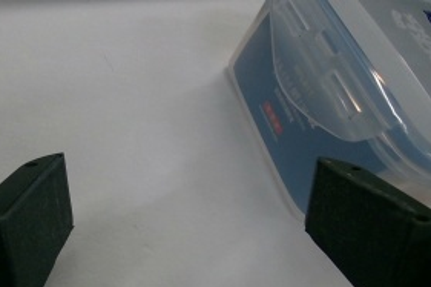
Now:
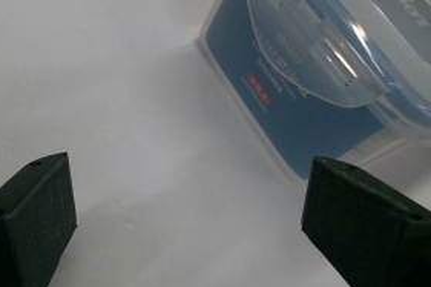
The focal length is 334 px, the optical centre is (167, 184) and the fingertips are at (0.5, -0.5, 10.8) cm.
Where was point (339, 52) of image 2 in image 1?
[347, 86]
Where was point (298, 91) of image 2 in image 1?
[307, 122]
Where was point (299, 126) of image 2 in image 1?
[306, 155]
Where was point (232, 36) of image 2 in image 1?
[256, 65]
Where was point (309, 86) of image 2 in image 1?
[316, 118]
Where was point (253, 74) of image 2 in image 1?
[270, 103]
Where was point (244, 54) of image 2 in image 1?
[264, 84]
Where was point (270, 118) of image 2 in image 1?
[279, 147]
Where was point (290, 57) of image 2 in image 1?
[304, 89]
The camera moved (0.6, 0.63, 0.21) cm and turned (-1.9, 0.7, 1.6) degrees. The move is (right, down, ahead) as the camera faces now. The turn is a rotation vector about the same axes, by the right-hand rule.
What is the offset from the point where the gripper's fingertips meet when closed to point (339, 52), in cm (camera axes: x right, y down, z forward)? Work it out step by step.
In image 1: (347, 86)
Lens distortion: small
With the camera's turn undone = (347, 86) rotated by (1.9, -0.7, -1.6) degrees = (341, 70)
Parallax in y = 70 - 52 = 18 px
Pixels from centre = 70 - 184 = -114 px
Depth = (focal length * move down - pixels from centre * move ahead) / parallax = (334 * 0.63 - (-114) * 0.21) / 18 = (210.42 - (-23.94)) / 18 = 234.36 / 18 = 13.0 cm
Right of the camera = (x - centre x) * depth / focal length = (339 - 167) * 13.0 / 334 = 6.7 cm
Down from the camera = (y - centre y) * depth / focal length = (52 - 184) * 13.0 / 334 = -5.1 cm
From the fingertips = (right, down, depth) - fingertips = (6.7, -5.1, 13.0) - (0.5, -0.5, 10.8) = (6.2, -4.6, 2.2) cm
Between the fingers? no
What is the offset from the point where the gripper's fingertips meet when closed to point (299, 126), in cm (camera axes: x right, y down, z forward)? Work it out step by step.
In image 1: (306, 155)
Lens distortion: small
With the camera's turn undone = (306, 155) rotated by (1.9, -0.7, -1.6) degrees = (301, 140)
Parallax in y = 140 - 126 = 14 px
Pixels from centre = 140 - 184 = -44 px
Depth = (focal length * move down - pixels from centre * move ahead) / parallax = (334 * 0.63 - (-44) * 0.21) / 14 = (210.42 - (-9.24)) / 14 = 219.66 / 14 = 15.7 cm
Right of the camera = (x - centre x) * depth / focal length = (299 - 167) * 15.7 / 334 = 6.2 cm
Down from the camera = (y - centre y) * depth / focal length = (126 - 184) * 15.7 / 334 = -2.7 cm
From the fingertips = (right, down, depth) - fingertips = (6.2, -2.7, 15.7) - (0.5, -0.5, 10.8) = (5.7, -2.2, 4.9) cm
Between the fingers? no
